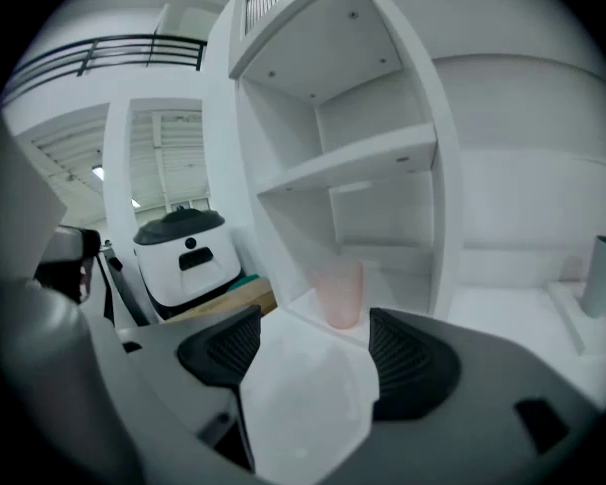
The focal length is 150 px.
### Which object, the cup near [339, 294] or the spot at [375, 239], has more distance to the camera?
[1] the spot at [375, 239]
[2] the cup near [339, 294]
1

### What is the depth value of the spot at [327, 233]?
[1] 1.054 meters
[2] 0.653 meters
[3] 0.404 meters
3

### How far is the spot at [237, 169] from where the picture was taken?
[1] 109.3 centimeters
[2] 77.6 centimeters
2

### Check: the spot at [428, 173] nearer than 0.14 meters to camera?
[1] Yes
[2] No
2

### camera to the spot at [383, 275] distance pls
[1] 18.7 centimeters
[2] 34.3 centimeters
2

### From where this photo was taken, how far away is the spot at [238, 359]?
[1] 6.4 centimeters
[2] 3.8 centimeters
1

